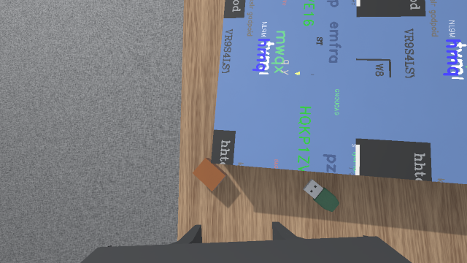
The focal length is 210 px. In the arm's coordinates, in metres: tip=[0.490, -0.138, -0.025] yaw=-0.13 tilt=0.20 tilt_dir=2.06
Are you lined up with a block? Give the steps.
Block: at (209, 174)
Spot straight below the gripper: (244, 208)
Gap right in the picture: about -0.029 m
Gap up in the picture: about 0.034 m
Picture right, in the arm's axes = (cos(yaw), sin(yaw)) = (cos(-0.13), sin(-0.13)) = (0.992, -0.130)
Picture up, in the arm's axes = (-sin(yaw), cos(yaw)) = (0.130, 0.992)
Move = gap right * picture right + gap up * picture up = -0.029 * (0.992, -0.130) + 0.034 * (0.130, 0.992) = (-0.024, 0.037) m
Target = tip + move = (0.490, -0.138) + (-0.024, 0.037) = (0.466, -0.101) m
Distance to move = sqrt((-0.024)^2 + 0.037^2) = 0.044 m
Lined up (within 0.02 m)? 0.044 >= 0.02, so no
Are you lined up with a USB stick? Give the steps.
USB stick: at (322, 196)
Spot straight below the gripper: (244, 208)
Gap right in the picture: about 0.068 m
Gap up in the picture: about 0.012 m
Picture right, in the arm's axes = (cos(yaw), sin(yaw)) = (cos(-0.13), sin(-0.13)) = (0.992, -0.130)
Picture up, in the arm's axes = (-sin(yaw), cos(yaw)) = (0.130, 0.992)
Move = gap right * picture right + gap up * picture up = 0.068 * (0.992, -0.130) + 0.012 * (0.130, 0.992) = (0.069, 0.003) m
Target = tip + move = (0.490, -0.138) + (0.069, 0.003) = (0.559, -0.135) m
Distance to move = sqrt(0.069^2 + 0.003^2) = 0.069 m
Lined up (within 0.02 m)? 0.069 >= 0.02, so no
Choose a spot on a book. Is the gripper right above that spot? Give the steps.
Book: at (344, 88)
Spot straight below the gripper: (244, 208)
Gap right in the picture: about 0.085 m
Gap up in the picture: about 0.098 m
Picture right, in the arm's axes = (cos(yaw), sin(yaw)) = (cos(-0.13), sin(-0.13)) = (0.992, -0.130)
Picture up, in the arm's axes = (-sin(yaw), cos(yaw)) = (0.130, 0.992)
Move = gap right * picture right + gap up * picture up = 0.085 * (0.992, -0.130) + 0.098 * (0.130, 0.992) = (0.097, 0.086) m
Target = tip + move = (0.490, -0.138) + (0.097, 0.086) = (0.587, -0.052) m
Distance to move = sqrt(0.097^2 + 0.086^2) = 0.130 m
Lined up (within 0.02 m)? 0.130 >= 0.02, so no
